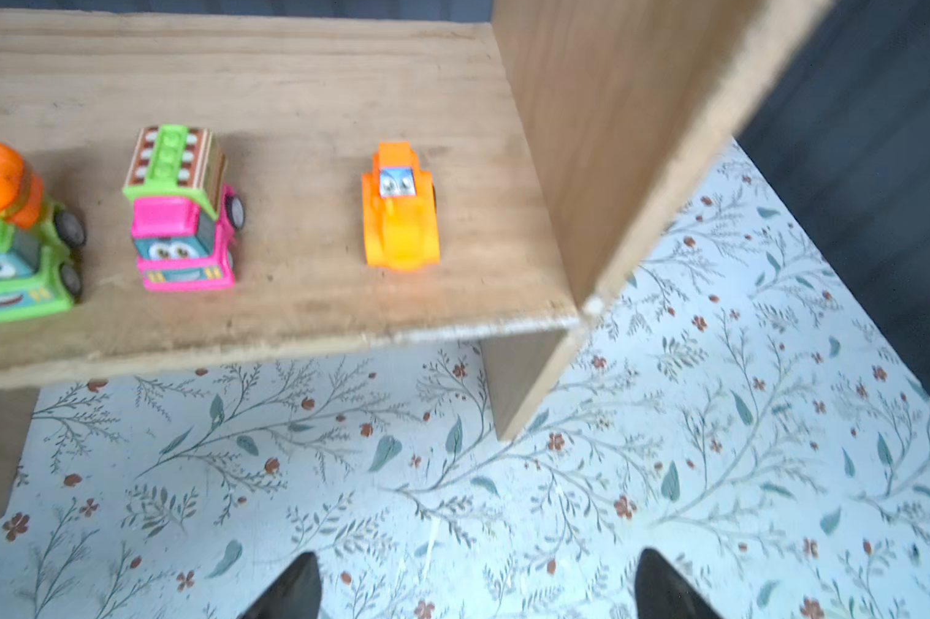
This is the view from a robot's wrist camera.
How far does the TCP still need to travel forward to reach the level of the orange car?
Looks like 9.8 centimetres.
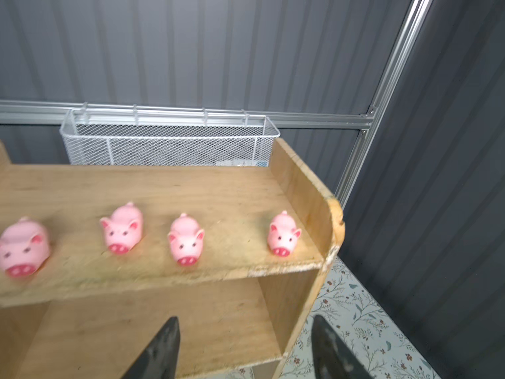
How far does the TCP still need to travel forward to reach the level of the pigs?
Looks like 8.4 centimetres.
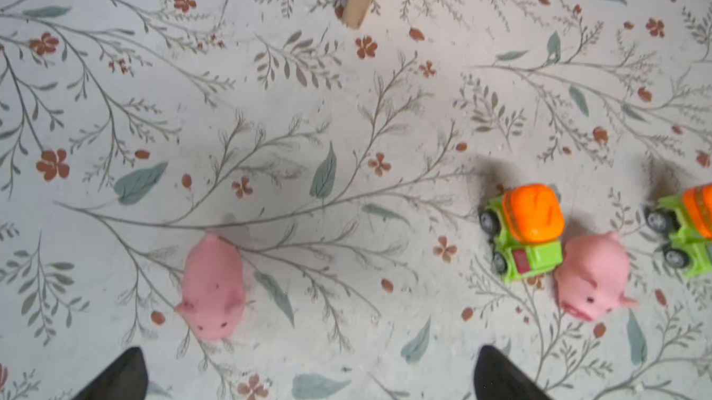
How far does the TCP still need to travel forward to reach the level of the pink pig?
Looks like 7.1 centimetres.
